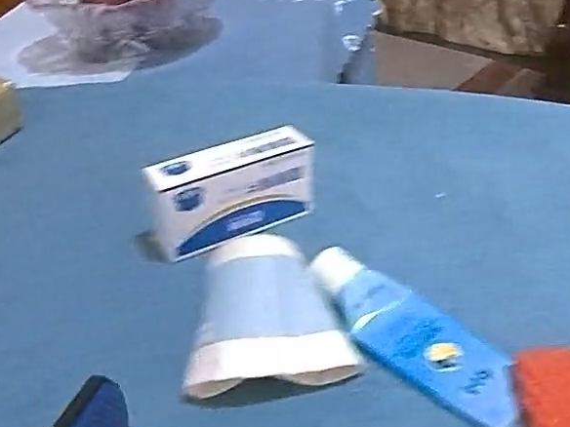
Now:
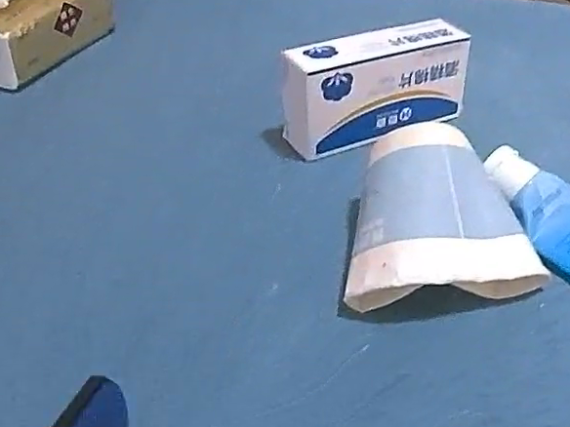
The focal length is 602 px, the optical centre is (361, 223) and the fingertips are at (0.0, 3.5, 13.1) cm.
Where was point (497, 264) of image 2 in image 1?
[313, 357]
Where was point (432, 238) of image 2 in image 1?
[255, 337]
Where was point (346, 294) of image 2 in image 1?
[185, 385]
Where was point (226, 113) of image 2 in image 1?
[107, 215]
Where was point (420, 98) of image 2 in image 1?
[269, 202]
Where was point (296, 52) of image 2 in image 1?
[154, 168]
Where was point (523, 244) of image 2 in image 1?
[338, 338]
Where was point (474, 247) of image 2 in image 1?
[292, 343]
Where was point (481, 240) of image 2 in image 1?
[298, 337]
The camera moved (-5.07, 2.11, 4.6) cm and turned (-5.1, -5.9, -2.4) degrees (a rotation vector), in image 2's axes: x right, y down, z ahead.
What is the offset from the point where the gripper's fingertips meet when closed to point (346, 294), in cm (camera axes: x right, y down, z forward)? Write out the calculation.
Match in image 1: (185, 385)
Lens distortion: too large to triangulate
Estimated depth ≈ 23.6 cm
Right of the camera = (x − centre x) × depth ÷ focal length = (346 − 361) × 23.6 ÷ 602 = -0.6 cm
Down from the camera = (y − centre y) × depth ÷ focal length = (294 − 223) × 23.6 ÷ 602 = 2.8 cm
Offset = (right, down, depth) − fingertips = (-0.6, 2.8, 23.6) − (0.0, 3.5, 13.1) = (-0.6, -0.7, 10.5) cm
Between the fingers? no
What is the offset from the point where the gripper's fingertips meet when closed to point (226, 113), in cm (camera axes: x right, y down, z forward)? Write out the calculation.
Match in image 1: (107, 215)
Lens distortion: too large to triangulate
Estimated depth ≈ 36.2 cm
Right of the camera ≈ -8.3 cm
Down from the camera ≈ -6.8 cm
Offset = (right, down, depth) − fingertips = (-8.3, -6.8, 36.2) − (0.0, 3.5, 13.1) = (-8.3, -10.3, 23.1) cm
Between the fingers? no
